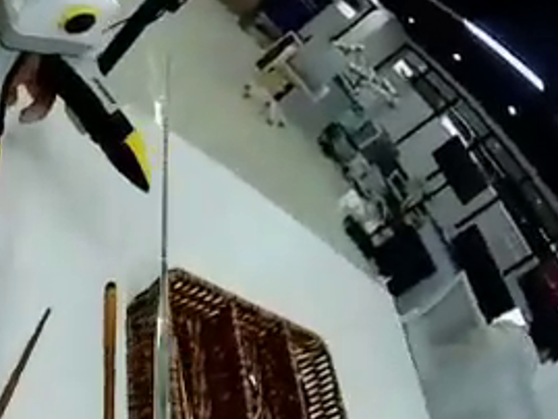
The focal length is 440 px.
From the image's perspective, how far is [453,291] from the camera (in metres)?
1.888

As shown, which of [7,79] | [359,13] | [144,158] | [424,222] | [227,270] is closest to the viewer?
[7,79]

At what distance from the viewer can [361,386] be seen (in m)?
0.664

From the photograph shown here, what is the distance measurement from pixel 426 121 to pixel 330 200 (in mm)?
2093

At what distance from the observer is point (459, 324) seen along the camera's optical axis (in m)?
1.714

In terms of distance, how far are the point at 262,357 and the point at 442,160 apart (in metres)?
4.061

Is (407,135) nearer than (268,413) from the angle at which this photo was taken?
No

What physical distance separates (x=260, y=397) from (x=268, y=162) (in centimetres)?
319.8

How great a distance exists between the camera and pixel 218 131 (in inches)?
123.20

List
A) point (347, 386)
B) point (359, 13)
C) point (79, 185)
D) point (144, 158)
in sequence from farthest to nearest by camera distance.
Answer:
1. point (359, 13)
2. point (347, 386)
3. point (79, 185)
4. point (144, 158)

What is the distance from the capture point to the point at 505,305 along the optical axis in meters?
3.895

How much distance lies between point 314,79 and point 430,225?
1965 millimetres

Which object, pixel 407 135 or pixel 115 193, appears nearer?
pixel 115 193

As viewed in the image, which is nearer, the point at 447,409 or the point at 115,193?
the point at 115,193

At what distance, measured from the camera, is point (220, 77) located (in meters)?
3.926

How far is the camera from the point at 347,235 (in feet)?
13.963

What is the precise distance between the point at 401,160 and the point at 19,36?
5514mm

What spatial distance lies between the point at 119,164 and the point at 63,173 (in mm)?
83

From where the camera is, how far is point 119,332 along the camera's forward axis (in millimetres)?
326

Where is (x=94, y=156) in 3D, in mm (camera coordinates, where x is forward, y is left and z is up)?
(445, 196, 62)

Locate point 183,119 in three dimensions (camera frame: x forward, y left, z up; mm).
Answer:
(2801, 598, 602)

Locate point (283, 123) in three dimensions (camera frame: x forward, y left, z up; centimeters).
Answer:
(462.8, -7.1, 91.2)

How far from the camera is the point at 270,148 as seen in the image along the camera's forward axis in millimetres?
3849
